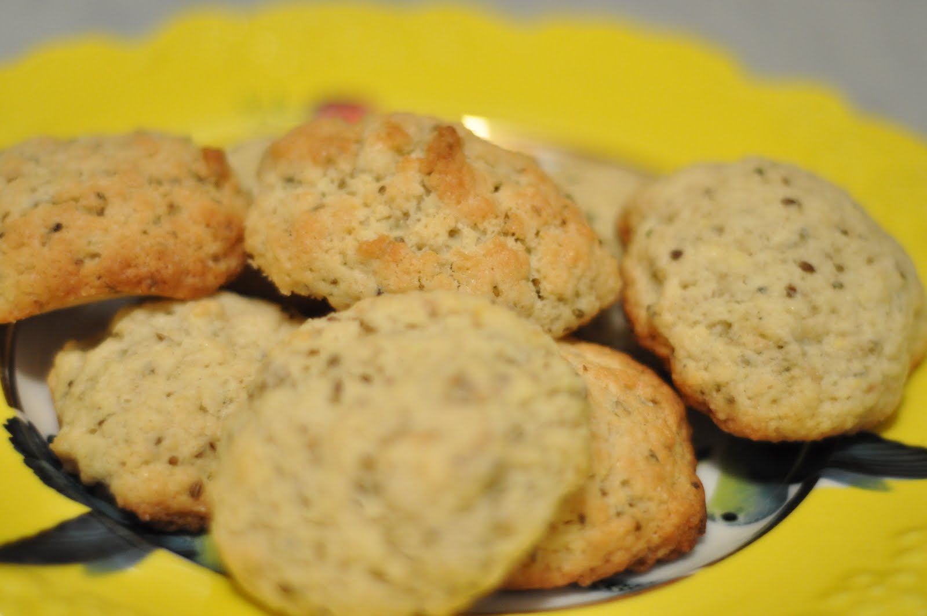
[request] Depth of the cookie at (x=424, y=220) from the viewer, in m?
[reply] Its depth is about 0.176m.
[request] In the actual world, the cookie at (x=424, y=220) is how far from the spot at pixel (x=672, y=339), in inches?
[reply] Best guess: 1.7in.
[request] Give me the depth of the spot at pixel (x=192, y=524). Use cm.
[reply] Looks like 17.3cm.
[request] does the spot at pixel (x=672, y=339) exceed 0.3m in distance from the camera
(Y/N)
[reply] N
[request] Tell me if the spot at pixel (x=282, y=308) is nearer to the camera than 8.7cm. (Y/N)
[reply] N
